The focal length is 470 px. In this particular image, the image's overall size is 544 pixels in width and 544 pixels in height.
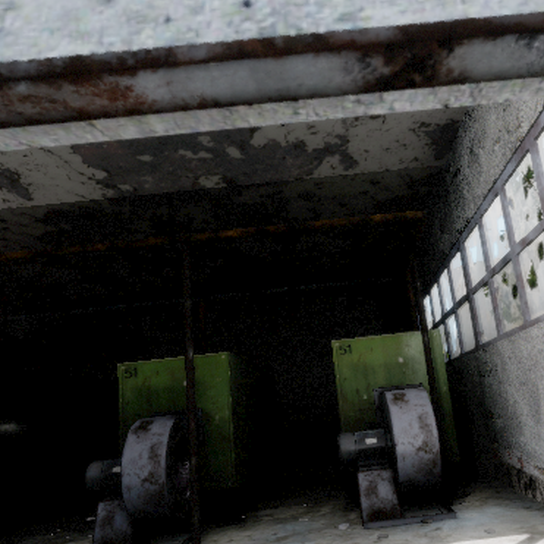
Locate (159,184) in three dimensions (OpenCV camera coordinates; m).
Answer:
(-2.32, -1.84, 10.87)

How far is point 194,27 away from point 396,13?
0.93 ft

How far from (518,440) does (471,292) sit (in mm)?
3216

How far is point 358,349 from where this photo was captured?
845 cm

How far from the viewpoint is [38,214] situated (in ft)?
39.6

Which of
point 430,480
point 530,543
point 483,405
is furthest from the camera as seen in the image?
point 483,405

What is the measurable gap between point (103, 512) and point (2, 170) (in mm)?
6741

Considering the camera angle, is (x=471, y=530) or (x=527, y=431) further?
(x=527, y=431)

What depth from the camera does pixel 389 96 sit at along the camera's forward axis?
808mm

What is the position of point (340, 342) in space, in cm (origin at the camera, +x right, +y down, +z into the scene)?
(133, 133, 854)

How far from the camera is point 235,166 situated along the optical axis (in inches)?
404

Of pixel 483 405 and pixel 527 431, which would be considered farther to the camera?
pixel 483 405

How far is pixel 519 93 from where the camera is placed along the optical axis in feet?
2.63

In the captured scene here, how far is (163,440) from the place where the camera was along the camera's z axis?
7177 millimetres

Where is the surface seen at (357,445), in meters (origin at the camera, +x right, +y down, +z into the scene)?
(1.37, 2.75, 7.10)

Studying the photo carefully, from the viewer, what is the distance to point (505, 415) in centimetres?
769

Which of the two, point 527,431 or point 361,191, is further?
point 361,191

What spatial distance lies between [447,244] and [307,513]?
6695 mm

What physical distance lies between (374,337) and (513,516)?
3.69 meters

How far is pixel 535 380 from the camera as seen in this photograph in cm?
630

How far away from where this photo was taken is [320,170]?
10.5 m

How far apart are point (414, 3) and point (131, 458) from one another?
748cm

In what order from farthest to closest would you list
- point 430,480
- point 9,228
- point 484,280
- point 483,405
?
point 9,228 → point 483,405 → point 484,280 → point 430,480
